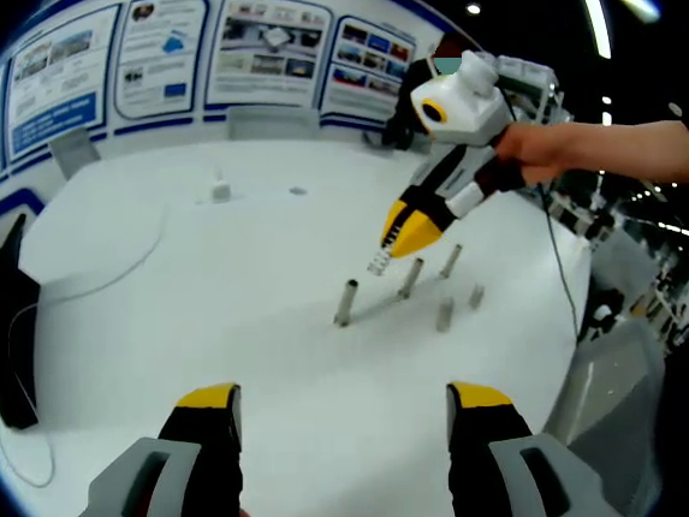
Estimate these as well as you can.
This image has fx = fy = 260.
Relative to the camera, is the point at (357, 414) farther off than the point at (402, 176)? No
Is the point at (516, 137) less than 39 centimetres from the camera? Yes
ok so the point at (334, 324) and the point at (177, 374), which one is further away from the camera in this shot The point at (334, 324)
